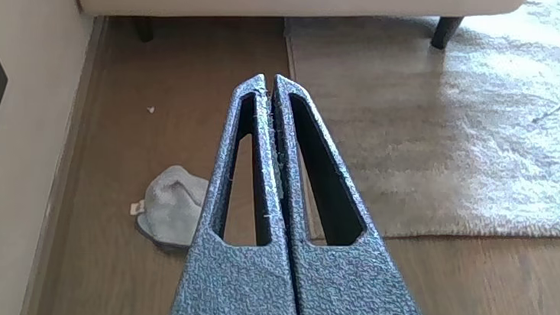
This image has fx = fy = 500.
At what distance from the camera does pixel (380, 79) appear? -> 1038 mm
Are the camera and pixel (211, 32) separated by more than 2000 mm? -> nope
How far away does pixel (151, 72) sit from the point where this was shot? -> 1001 mm
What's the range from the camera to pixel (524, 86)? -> 1063 mm
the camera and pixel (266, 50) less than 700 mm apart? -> nope
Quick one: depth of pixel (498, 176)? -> 929 mm
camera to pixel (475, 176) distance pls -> 924 mm
